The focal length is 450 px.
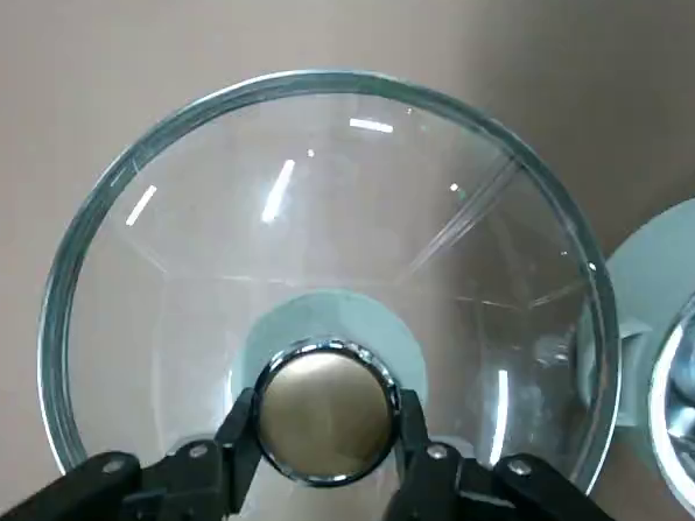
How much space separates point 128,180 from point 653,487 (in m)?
0.523

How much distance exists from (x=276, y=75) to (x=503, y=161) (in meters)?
0.109

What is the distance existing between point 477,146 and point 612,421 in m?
0.134

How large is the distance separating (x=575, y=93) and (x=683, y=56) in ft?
0.286

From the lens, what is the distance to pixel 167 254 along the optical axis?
22.5 cm

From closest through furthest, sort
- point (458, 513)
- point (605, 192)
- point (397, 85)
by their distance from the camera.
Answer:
point (458, 513), point (397, 85), point (605, 192)

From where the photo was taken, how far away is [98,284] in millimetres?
212

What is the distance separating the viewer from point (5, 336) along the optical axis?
0.487 metres

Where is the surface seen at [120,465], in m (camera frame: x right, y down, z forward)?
(-0.051, 0.046, 0.102)

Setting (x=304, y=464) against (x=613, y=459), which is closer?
(x=304, y=464)

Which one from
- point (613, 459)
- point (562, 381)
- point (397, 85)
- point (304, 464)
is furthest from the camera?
point (613, 459)

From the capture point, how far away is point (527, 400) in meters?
0.218

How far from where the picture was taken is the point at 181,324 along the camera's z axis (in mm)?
234

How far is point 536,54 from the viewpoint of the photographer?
1.230ft

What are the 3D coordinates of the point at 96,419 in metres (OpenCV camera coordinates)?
(-0.113, 0.071, 0.203)

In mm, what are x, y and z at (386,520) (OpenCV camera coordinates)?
(7, 45, 77)

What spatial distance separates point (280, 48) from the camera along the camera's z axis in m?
0.399

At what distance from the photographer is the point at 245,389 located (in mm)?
143

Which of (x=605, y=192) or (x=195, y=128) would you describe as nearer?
(x=195, y=128)

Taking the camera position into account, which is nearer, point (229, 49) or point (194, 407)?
point (194, 407)

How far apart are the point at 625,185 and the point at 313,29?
30.2cm

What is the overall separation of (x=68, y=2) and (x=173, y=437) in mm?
412

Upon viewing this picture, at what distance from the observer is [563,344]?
21.2 cm
